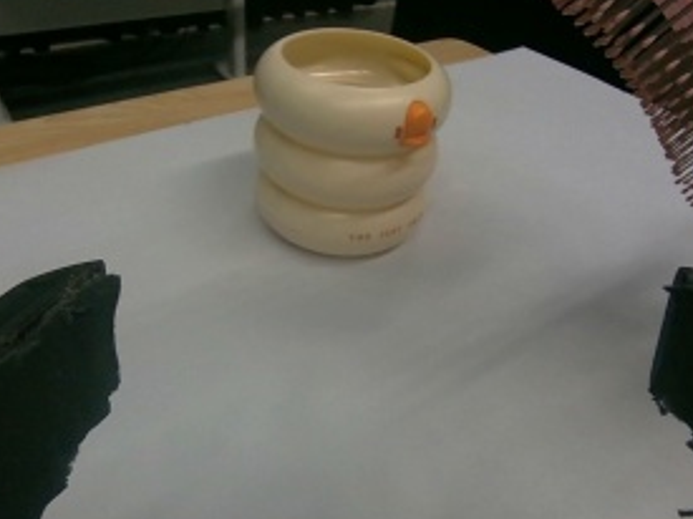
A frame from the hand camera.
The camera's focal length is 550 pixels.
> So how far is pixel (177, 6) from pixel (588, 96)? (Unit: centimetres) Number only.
149.5
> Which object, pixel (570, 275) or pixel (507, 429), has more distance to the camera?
pixel (570, 275)
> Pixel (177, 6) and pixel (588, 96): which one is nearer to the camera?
pixel (588, 96)
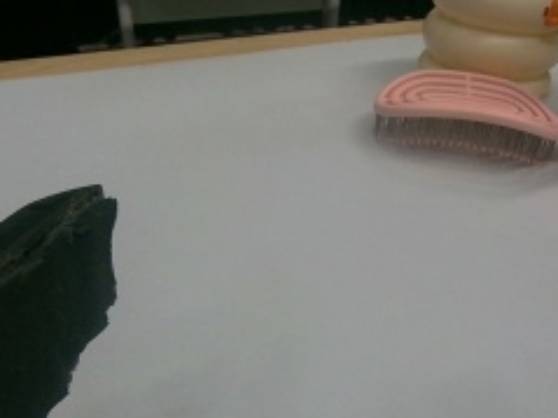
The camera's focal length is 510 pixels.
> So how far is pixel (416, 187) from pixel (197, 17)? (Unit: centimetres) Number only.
166.0
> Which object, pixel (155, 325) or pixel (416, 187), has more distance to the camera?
pixel (416, 187)
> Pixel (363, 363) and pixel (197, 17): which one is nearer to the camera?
pixel (363, 363)
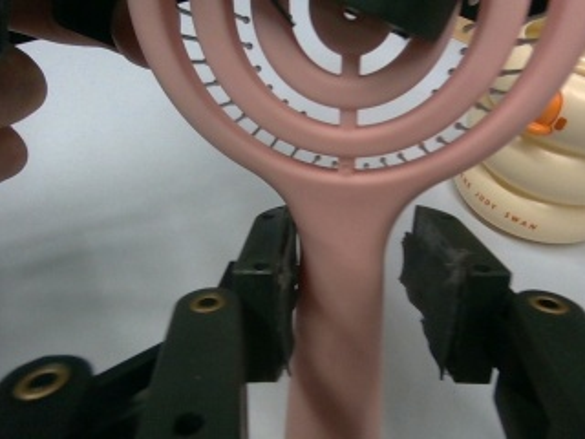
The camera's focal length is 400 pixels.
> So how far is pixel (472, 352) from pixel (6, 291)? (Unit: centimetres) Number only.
23.8
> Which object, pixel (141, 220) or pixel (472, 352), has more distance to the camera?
pixel (141, 220)
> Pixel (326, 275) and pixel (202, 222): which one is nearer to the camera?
pixel (326, 275)
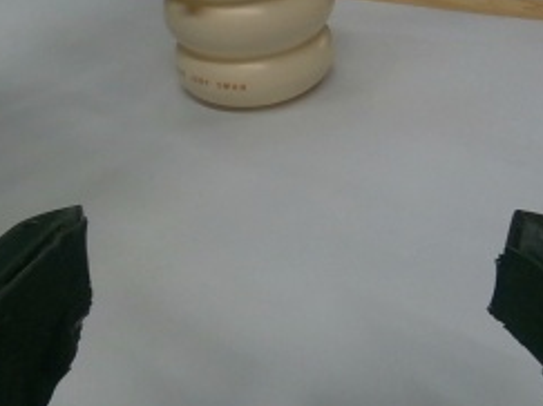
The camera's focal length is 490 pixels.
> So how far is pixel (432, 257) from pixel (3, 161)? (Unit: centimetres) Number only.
24.1
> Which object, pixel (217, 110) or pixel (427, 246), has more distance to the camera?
pixel (217, 110)
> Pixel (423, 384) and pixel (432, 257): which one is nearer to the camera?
pixel (423, 384)
